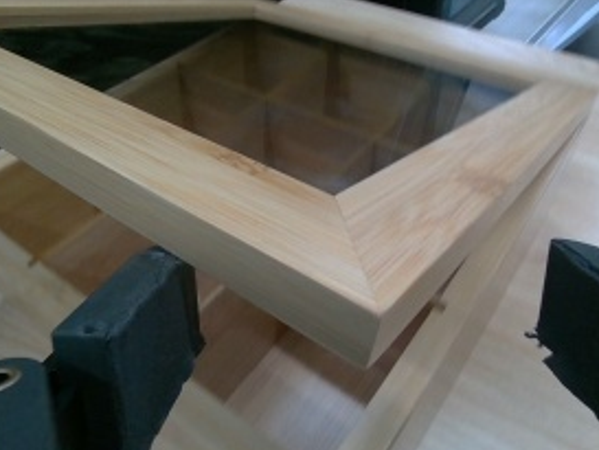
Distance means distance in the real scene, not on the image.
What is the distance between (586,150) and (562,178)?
0.130ft

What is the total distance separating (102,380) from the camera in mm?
64

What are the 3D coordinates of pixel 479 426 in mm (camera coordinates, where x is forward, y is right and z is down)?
(200, 78, 88)

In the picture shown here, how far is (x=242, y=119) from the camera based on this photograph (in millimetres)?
265

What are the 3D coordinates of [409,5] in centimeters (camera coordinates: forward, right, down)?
(139.6, 32.5, -64.6)

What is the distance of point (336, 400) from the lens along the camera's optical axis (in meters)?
0.21

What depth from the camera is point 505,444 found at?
0.19 meters

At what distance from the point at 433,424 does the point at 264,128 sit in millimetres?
171

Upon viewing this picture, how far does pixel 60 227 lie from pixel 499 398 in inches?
9.31

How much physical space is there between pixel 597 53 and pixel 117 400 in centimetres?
211.3

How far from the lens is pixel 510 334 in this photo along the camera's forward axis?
23.0 centimetres

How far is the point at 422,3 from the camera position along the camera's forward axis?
137.7 cm

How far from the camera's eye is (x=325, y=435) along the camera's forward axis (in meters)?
0.20

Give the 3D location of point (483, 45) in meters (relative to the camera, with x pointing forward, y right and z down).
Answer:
(0.443, 0.174, -0.170)

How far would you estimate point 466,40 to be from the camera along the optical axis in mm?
449

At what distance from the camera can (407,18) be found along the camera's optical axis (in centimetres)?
49.0

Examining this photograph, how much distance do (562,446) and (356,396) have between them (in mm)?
90

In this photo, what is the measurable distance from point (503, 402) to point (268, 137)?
0.581 ft

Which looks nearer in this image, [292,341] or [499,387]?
[499,387]
